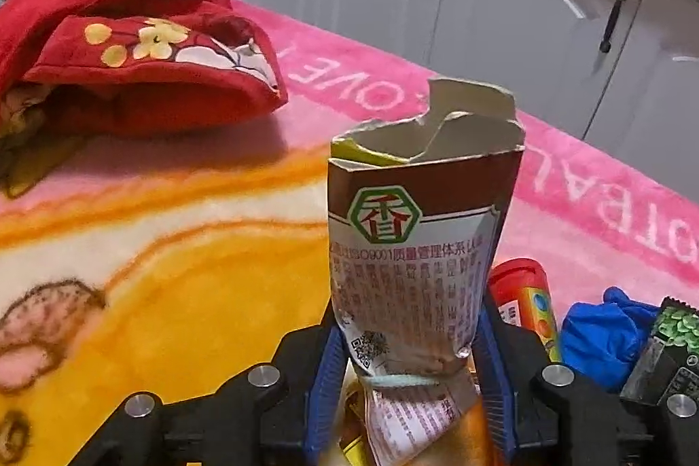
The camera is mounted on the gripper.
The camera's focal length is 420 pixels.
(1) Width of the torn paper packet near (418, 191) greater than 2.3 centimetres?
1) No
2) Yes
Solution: 2)
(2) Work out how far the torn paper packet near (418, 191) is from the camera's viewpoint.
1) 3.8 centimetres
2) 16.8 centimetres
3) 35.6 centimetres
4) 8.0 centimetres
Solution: 4)
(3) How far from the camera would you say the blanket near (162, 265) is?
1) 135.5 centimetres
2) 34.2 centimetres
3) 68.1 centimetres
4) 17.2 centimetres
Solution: 4)
